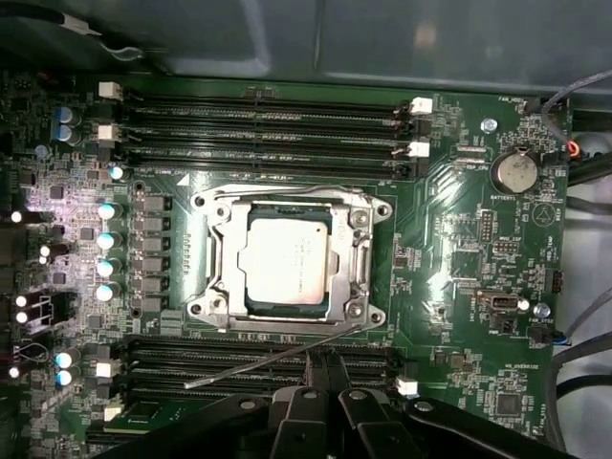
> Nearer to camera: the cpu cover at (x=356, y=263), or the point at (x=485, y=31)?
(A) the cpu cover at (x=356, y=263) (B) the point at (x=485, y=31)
(B) the point at (x=485, y=31)
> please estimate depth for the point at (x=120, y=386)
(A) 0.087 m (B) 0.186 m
(B) 0.186 m
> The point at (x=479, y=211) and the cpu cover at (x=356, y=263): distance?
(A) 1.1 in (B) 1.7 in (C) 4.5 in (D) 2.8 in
(D) 2.8 in
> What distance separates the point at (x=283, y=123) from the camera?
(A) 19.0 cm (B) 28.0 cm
(A) 19.0 cm
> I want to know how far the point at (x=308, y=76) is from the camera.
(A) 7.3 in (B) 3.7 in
(A) 7.3 in
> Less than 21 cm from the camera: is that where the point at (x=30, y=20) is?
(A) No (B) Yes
(B) Yes
